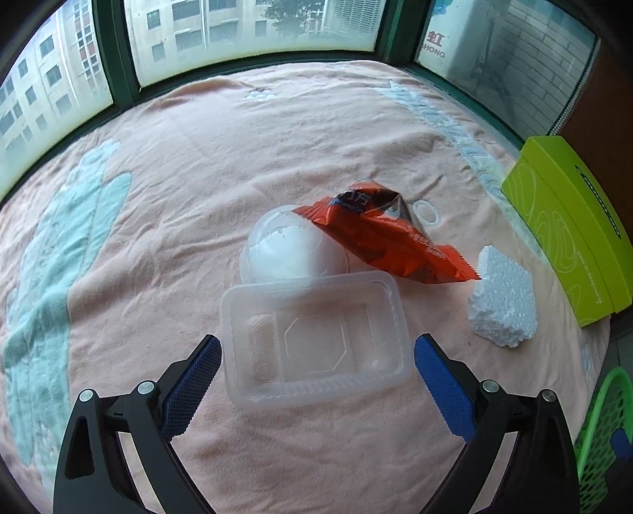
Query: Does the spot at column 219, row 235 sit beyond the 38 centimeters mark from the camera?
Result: no
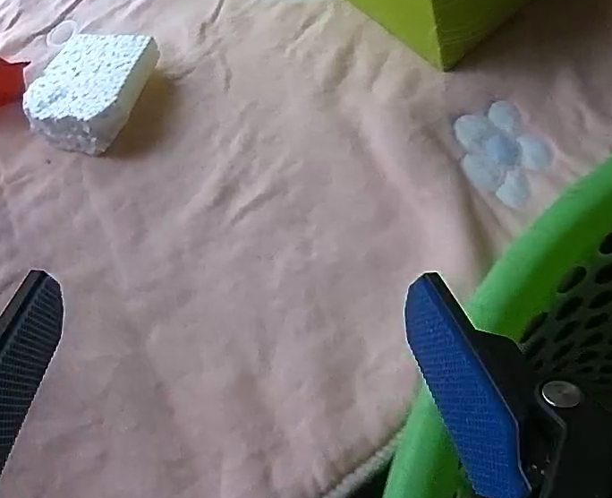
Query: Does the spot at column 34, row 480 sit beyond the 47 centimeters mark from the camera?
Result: no
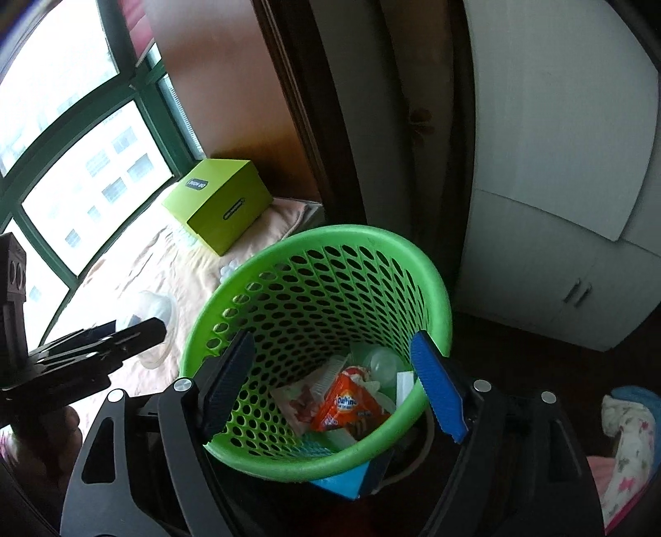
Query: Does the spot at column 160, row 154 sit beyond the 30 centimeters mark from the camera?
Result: yes
